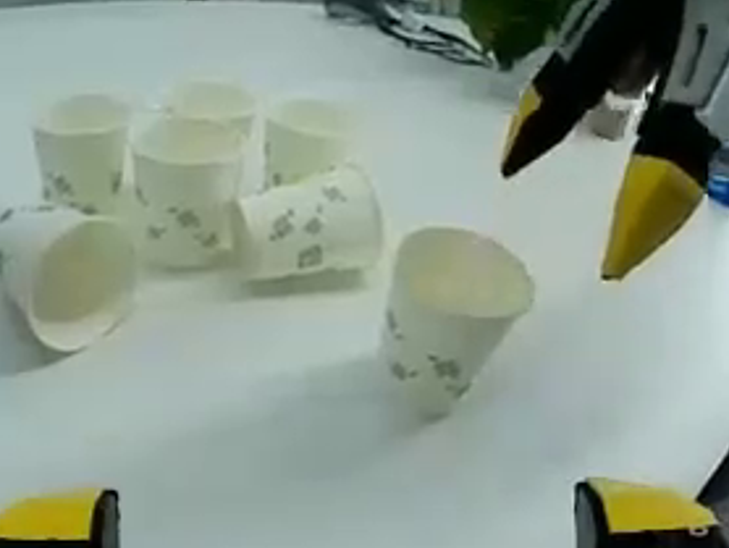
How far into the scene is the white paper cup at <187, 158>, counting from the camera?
12.2 in.

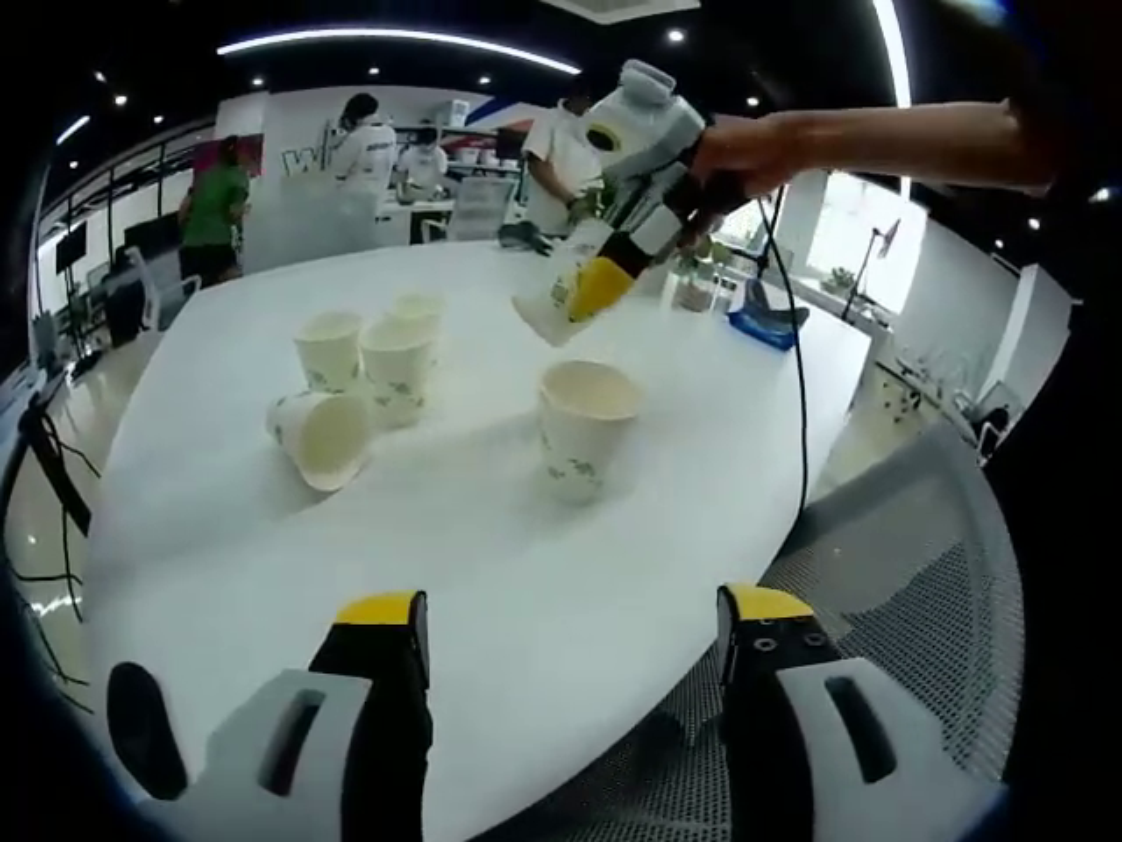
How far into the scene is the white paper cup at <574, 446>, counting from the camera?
9.8 in.

